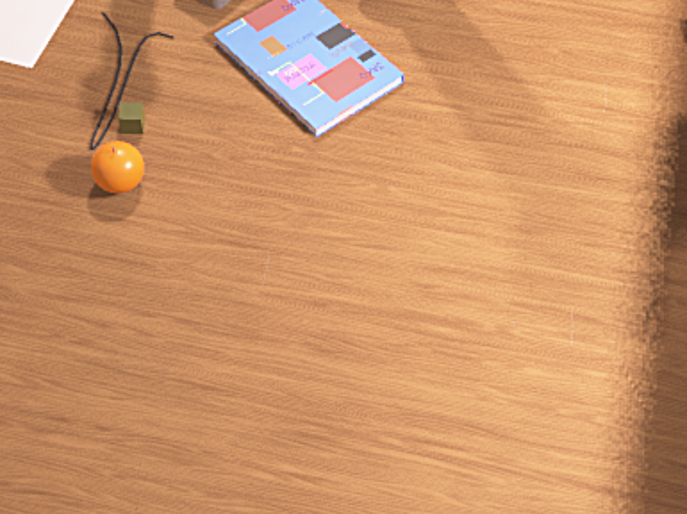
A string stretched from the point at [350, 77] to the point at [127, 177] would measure 32 cm.
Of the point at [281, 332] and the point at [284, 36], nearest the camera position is the point at [281, 332].
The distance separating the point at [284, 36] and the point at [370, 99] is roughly 15 cm.
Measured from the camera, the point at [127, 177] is 144 cm away.
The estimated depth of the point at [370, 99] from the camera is 156 cm.
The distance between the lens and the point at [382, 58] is 159 cm.
